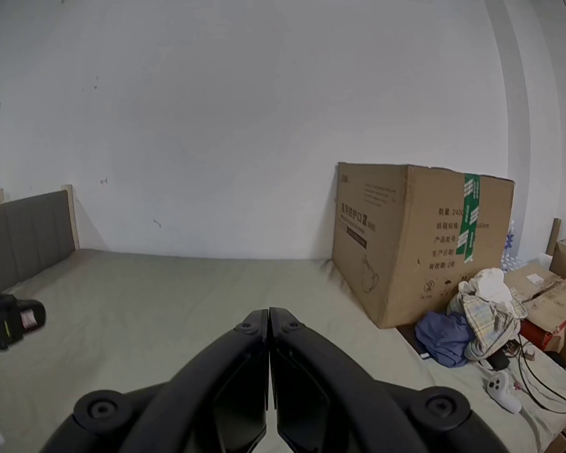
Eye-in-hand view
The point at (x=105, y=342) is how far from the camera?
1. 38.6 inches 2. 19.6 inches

2

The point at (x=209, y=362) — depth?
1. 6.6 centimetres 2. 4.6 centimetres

1

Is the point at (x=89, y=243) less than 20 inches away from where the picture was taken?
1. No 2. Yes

1

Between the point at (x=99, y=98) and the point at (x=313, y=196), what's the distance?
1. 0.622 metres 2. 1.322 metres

2

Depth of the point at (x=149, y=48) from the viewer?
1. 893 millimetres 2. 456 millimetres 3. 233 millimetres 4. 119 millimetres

1

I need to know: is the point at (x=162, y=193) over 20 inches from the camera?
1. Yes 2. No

1

